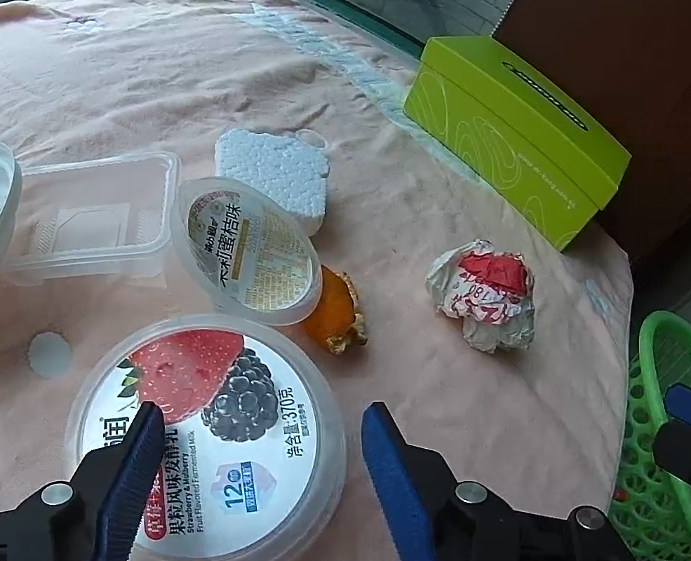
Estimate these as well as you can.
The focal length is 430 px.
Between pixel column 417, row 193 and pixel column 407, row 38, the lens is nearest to pixel column 417, row 193.
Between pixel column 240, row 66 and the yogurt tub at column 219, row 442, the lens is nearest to the yogurt tub at column 219, row 442.
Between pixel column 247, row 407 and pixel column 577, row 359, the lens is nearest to pixel column 247, row 407.
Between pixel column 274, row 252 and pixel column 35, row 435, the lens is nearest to pixel column 35, row 435.
